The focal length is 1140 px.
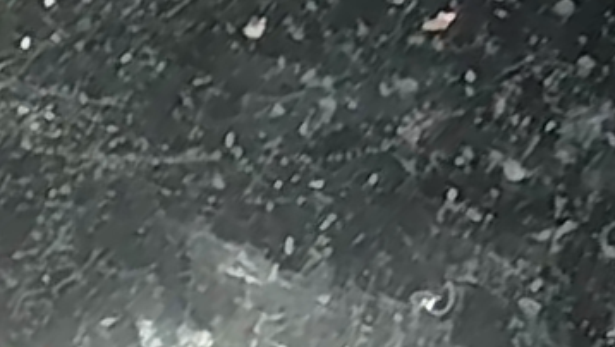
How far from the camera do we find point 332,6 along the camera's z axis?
34.8 centimetres

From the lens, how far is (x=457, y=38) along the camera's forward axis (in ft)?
1.117

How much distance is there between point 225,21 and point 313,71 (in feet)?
0.109

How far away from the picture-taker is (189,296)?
0.298 m

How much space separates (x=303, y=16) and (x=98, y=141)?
73mm

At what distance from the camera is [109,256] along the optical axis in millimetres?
306

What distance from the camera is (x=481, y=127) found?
1.064ft

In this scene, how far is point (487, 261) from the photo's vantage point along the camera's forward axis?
0.300 metres

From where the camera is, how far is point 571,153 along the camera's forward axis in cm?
31.7

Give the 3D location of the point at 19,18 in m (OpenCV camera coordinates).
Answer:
(-0.089, -0.048, 0.353)

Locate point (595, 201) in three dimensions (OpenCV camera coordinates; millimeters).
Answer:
(78, 8, 309)

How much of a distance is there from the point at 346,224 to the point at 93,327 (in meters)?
0.072

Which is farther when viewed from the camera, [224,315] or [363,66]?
[363,66]

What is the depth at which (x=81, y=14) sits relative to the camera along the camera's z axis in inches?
13.86

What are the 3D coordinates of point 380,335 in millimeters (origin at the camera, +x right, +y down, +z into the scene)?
(19, 41, 291)

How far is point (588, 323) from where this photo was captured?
292mm

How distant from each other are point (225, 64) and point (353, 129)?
0.044m

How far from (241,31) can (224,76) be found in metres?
0.018
